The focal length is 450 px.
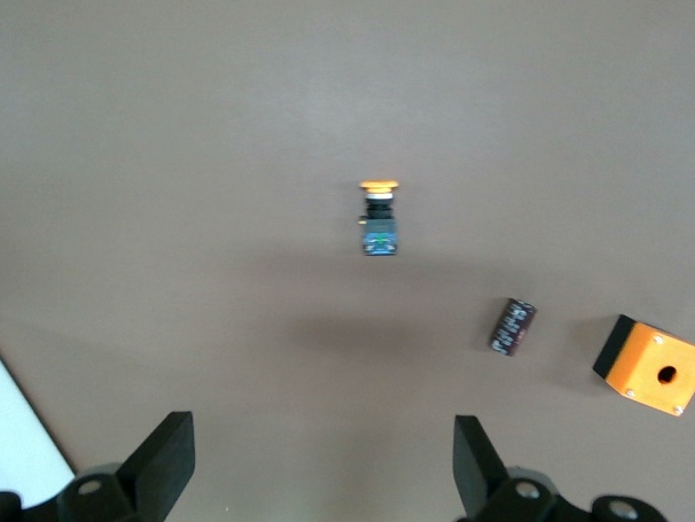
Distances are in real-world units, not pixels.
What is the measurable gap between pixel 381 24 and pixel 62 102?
355 mm

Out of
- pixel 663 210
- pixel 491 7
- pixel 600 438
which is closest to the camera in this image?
pixel 491 7

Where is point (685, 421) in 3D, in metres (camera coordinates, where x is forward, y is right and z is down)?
(0.536, 0.420, 0.200)

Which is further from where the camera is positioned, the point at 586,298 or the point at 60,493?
the point at 586,298

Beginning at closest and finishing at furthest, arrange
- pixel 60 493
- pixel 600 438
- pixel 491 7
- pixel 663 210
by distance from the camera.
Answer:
pixel 60 493 → pixel 491 7 → pixel 663 210 → pixel 600 438

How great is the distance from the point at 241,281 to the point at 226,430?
0.20 meters

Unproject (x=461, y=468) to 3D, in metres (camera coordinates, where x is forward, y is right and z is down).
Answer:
(0.133, 0.035, 0.063)

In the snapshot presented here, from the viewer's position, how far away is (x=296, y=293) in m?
0.52

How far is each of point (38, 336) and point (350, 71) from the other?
486 millimetres

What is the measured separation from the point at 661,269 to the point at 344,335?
37.5 cm

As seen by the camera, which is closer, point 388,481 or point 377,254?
point 377,254

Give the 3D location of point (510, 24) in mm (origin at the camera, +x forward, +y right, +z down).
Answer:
(456, 170, -246)

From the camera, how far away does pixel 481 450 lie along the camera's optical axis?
0.12 metres

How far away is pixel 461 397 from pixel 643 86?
40.2 cm

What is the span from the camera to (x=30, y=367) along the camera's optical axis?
55.3 centimetres

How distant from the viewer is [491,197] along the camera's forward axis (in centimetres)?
49.1

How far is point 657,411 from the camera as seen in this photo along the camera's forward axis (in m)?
0.54

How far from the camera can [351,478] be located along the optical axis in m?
0.57

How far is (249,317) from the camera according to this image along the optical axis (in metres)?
0.53

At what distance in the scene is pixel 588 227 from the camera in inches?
19.44

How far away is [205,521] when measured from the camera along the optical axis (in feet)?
1.93

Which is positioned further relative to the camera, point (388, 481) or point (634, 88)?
point (388, 481)

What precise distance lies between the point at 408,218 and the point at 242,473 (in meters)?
0.39
